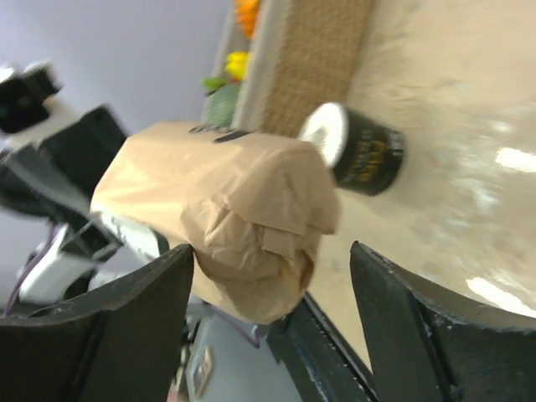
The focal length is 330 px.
From the camera's view, to catch the black paper towel roll before it topples sideways into the green fruit at pixel (224, 100), put the support on its right or left side?
Left.
Would a robot that believes the green fruit at pixel (224, 100) is further right than the black paper towel roll in this view be mistaken?
Yes.
